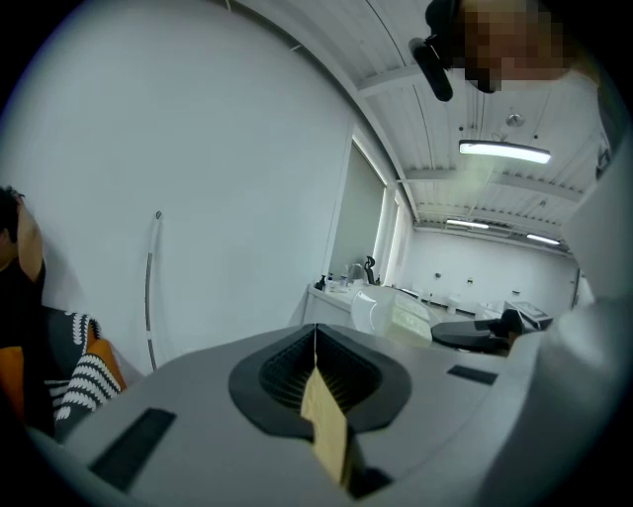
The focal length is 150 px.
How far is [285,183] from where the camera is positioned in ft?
2.98

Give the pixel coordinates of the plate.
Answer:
[381,311]

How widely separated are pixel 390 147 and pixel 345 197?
1122 millimetres

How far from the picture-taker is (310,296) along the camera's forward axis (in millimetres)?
1205

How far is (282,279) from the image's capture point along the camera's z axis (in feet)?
3.34

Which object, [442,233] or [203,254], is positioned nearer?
[203,254]

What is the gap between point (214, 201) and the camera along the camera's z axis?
629mm

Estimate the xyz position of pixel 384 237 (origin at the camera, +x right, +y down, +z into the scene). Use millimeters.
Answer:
(1244, -287, 2639)

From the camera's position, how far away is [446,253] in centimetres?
405.7

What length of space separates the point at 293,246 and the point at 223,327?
0.69 m

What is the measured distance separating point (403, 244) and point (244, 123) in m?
4.34

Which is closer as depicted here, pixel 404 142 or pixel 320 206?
pixel 320 206

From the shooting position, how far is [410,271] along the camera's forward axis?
15.489ft

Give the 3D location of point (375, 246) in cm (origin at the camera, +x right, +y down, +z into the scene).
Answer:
(105.4, -11.8, 261.5)

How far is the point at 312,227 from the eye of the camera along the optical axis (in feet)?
3.77

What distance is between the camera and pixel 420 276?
4539 millimetres

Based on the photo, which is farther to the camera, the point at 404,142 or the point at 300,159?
the point at 404,142

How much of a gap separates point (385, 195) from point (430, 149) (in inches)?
46.16
